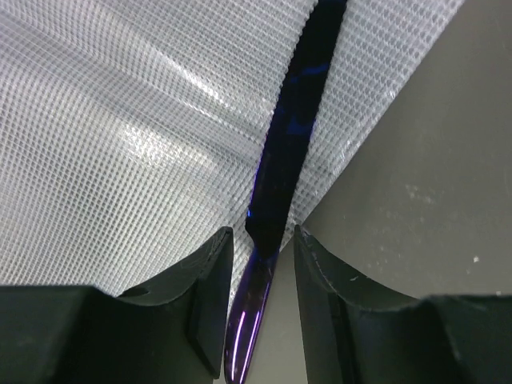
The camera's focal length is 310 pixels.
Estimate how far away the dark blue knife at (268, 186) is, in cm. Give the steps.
Real size ≈ 1.8 cm
Edge pixels: (255, 183), (293, 193)
Apparent size = sqrt((293 - 255)^2 + (193 - 183)^2) = 39 px
Depth = focal length * real size / apparent size = 310 * 1.8 / 39 = 14.3 cm
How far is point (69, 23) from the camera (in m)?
0.136
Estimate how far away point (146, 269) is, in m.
0.168
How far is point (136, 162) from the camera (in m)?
0.151
